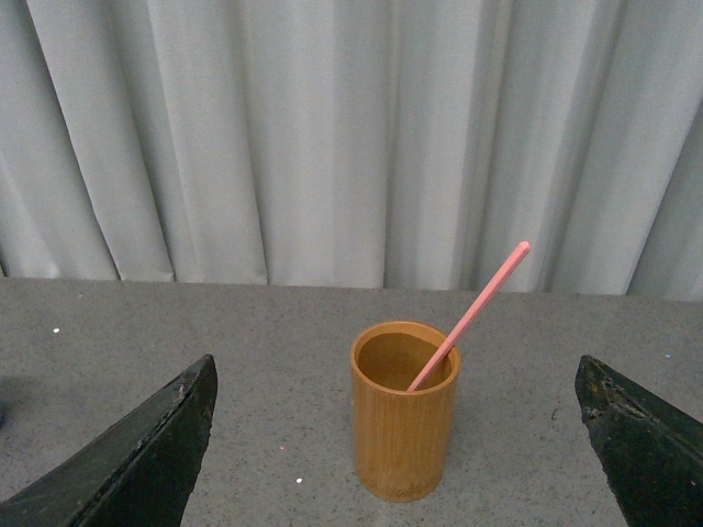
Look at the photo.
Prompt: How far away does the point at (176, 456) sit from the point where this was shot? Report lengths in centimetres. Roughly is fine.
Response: 8 centimetres

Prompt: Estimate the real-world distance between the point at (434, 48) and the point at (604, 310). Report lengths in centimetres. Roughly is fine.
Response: 41 centimetres

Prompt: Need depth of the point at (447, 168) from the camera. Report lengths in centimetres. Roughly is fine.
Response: 56 centimetres

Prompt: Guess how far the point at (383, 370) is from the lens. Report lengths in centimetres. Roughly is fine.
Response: 38 centimetres

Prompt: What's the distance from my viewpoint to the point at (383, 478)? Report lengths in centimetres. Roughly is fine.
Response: 35 centimetres

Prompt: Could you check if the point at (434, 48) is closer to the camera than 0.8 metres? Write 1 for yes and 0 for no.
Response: 1

